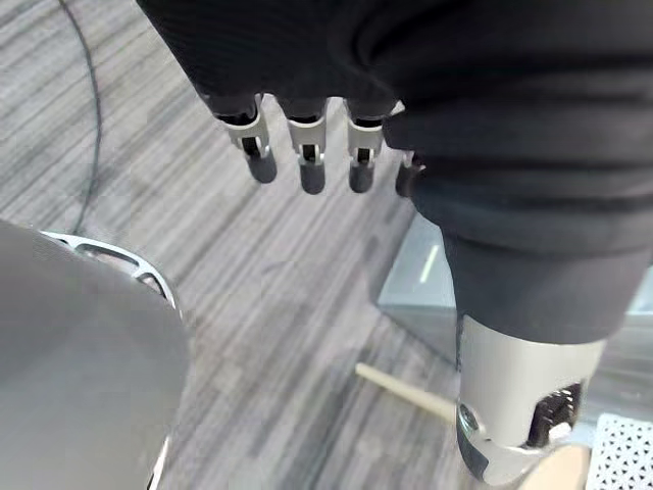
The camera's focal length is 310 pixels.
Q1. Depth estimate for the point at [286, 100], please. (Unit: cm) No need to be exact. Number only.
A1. 12

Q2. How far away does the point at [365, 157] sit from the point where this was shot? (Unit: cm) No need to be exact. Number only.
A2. 16

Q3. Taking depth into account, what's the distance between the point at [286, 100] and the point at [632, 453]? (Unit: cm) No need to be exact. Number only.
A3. 50

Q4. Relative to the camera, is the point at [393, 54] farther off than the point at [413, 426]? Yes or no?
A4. no

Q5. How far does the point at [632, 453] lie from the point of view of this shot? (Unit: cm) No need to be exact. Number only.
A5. 33

